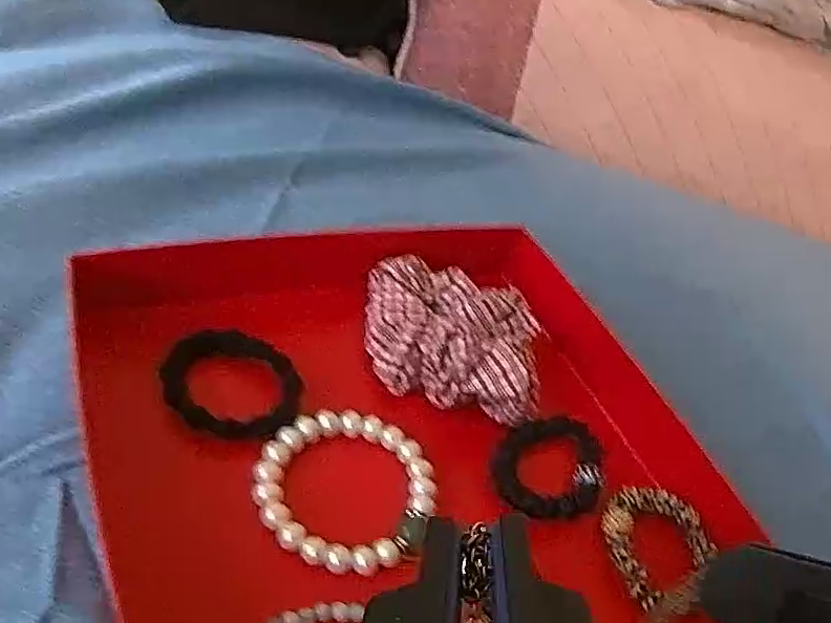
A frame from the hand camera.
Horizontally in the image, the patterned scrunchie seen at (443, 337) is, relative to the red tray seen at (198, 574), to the right.
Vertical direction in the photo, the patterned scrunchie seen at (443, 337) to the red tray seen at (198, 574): down.
